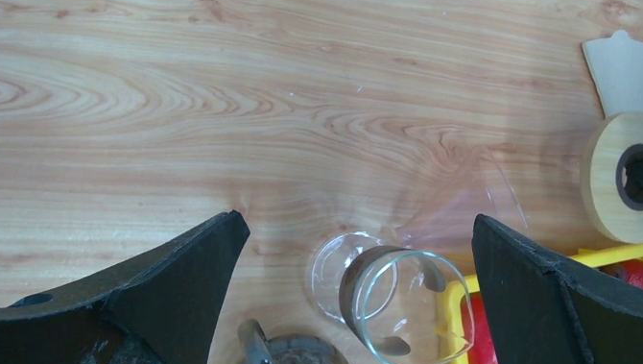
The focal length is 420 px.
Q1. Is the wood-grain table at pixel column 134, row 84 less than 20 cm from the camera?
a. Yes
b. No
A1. b

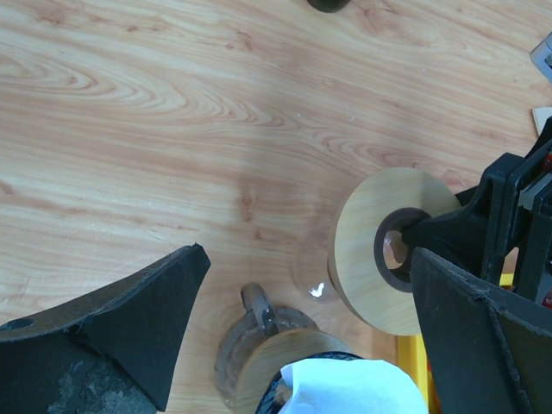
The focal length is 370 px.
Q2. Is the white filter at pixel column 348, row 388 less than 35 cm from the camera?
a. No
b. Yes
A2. b

